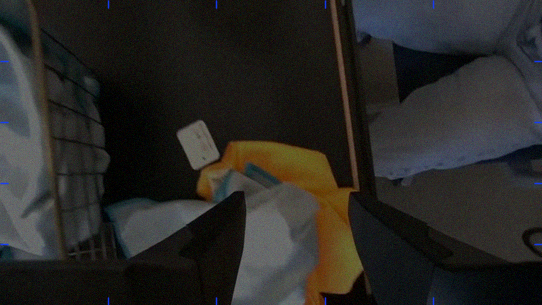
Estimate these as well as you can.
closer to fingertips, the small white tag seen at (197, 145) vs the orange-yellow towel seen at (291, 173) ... The orange-yellow towel
